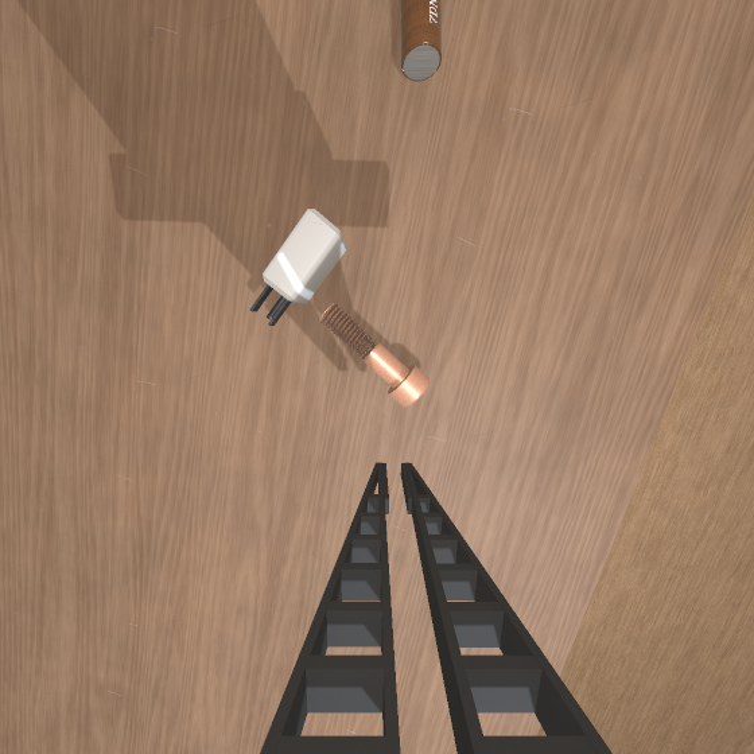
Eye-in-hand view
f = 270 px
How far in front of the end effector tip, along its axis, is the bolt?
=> I'd say 4.0 cm.
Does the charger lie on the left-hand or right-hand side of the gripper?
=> It's left for the charger.
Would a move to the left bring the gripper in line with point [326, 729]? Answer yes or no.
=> Yes.
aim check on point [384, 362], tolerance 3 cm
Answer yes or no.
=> No.
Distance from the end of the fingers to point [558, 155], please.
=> Approximately 20.3 cm.
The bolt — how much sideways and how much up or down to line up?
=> Slide 0.7 cm left and 4.9 cm up.
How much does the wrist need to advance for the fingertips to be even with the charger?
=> That'd be 3.2 cm.
